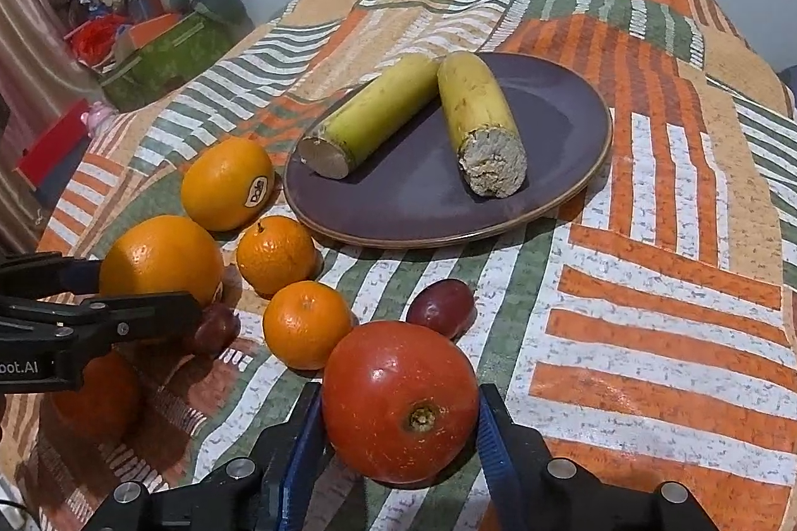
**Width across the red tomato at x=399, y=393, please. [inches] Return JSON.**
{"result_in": 1.7}

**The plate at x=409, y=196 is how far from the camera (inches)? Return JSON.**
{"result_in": 7.7}

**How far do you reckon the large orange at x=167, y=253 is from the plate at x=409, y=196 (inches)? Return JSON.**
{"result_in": 4.7}

